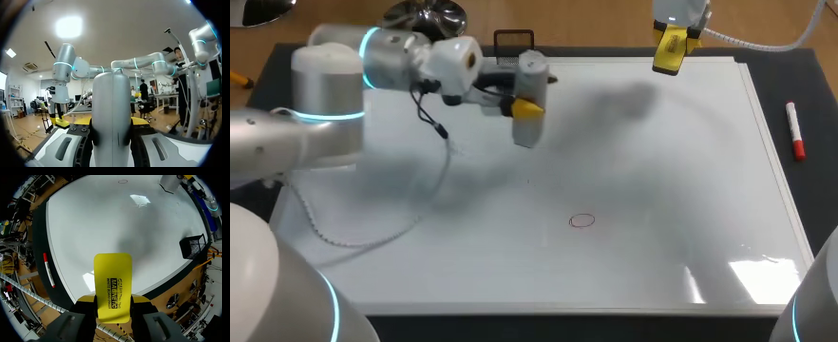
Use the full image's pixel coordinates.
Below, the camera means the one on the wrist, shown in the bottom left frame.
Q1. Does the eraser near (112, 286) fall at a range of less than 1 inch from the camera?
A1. no

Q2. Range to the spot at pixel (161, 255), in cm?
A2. 20.7 centimetres

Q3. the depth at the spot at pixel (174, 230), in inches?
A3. 7.8 inches

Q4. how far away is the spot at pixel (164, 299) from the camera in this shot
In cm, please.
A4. 22.4 centimetres

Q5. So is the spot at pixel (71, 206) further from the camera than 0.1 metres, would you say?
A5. yes

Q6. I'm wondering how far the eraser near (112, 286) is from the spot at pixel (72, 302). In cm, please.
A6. 24.9 centimetres

